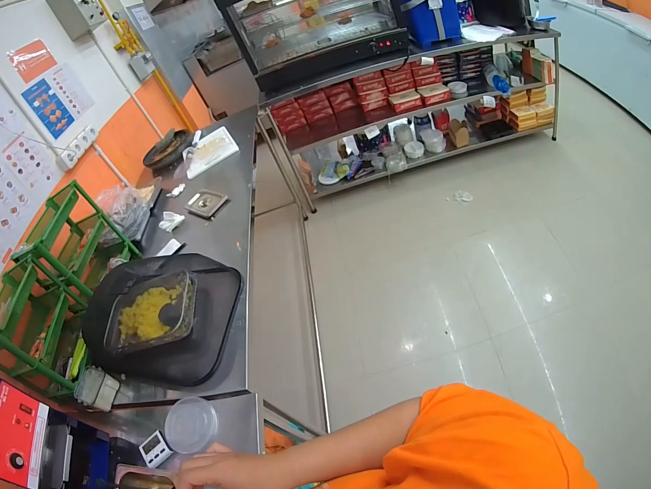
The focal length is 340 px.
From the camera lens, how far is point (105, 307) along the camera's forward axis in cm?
78.7

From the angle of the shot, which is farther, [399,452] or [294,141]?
[294,141]

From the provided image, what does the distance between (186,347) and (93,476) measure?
44.2 cm

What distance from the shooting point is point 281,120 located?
1.99 meters

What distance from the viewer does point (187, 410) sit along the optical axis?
0.60 metres

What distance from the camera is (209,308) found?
2.750 feet

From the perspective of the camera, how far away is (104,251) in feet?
3.38

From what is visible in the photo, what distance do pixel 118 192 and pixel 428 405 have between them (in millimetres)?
1246

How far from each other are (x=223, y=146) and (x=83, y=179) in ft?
2.18

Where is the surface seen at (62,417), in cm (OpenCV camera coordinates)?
(-55.8, 37.6, 48.7)

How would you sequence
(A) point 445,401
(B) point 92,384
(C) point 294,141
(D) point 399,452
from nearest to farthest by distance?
(D) point 399,452 → (A) point 445,401 → (B) point 92,384 → (C) point 294,141

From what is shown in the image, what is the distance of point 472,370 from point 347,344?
60.3 centimetres

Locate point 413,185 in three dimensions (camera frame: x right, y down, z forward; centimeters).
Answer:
(56.5, -37.5, 206.7)

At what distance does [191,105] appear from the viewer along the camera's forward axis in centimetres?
226.8

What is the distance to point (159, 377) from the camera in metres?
0.75

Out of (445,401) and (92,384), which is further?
(92,384)

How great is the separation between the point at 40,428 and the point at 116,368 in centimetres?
31.6

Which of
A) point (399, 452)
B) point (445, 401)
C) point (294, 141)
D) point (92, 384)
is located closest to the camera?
point (399, 452)

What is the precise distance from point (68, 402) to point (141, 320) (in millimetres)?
409

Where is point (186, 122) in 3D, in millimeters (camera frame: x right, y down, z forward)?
(-994, -905, 2192)

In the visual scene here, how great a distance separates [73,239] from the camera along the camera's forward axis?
3.101ft

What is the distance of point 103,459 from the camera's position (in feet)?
1.79
